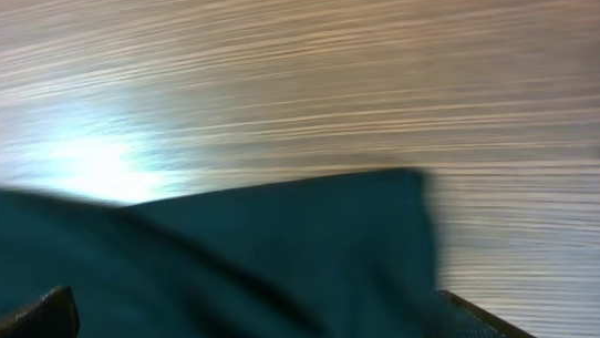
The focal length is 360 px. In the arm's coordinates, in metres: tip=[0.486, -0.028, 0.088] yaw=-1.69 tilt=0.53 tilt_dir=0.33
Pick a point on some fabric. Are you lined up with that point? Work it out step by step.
Fabric: pixel (269, 278)
Where the gripper would land: (303, 248)
Gap right in the picture ~ -0.018 m
Gap up in the picture ~ -0.017 m
Picture right, in the arm's axes = (cos(yaw), sin(yaw)) = (cos(-1.69), sin(-1.69)) = (-0.119, -0.993)
Picture up, in the arm's axes = (-sin(yaw), cos(yaw)) = (0.993, -0.119)
Move = gap right * picture right + gap up * picture up = -0.018 * (-0.119, -0.993) + (-0.017) * (0.993, -0.119) = (-0.015, 0.020) m
Goal = tip + move = (0.486, -0.028) + (-0.015, 0.020) = (0.471, -0.008) m
Distance to move = sqrt((-0.015)**2 + 0.020**2) = 0.025 m
Lined up (within 0.02 m)? 0.025 >= 0.02, so no
